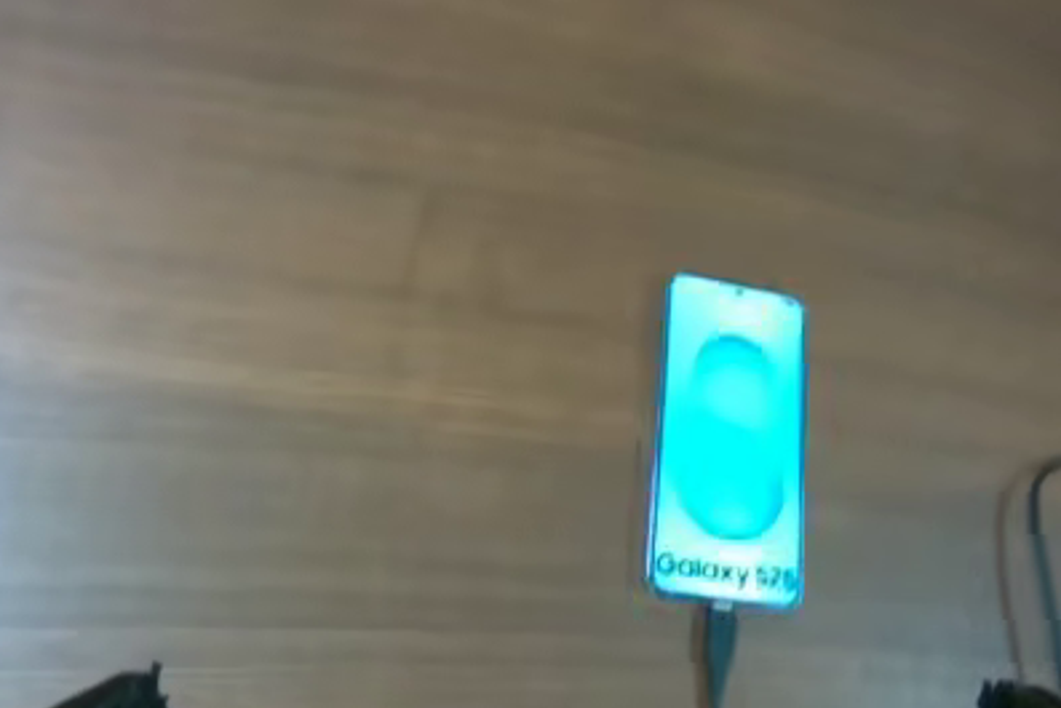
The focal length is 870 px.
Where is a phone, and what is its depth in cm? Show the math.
Pixel: (730, 407)
Endpoints: (723, 600), (734, 285)
Size in pixels = sqrt((734 - 723)^2 + (600 - 285)^2) = 315 px
True size: about 14.5 cm
Depth = focal length * true size / size in pixels = 870 * 14.5 / 315 = 40.0 cm
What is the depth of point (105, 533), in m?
0.308
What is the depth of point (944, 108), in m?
0.494
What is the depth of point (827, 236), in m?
0.443
